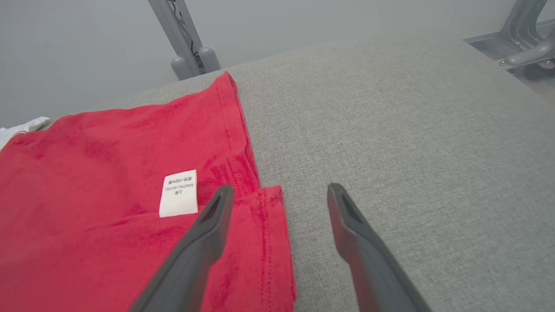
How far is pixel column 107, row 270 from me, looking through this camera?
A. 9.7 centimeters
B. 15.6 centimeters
B
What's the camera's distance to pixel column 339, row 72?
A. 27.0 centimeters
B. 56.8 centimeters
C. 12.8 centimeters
A
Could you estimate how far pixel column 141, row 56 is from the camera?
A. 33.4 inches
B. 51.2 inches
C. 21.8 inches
C
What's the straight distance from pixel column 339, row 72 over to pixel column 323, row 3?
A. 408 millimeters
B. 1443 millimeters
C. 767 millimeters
A
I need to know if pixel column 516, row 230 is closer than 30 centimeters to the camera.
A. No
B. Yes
B
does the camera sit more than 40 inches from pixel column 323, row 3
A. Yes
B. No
B
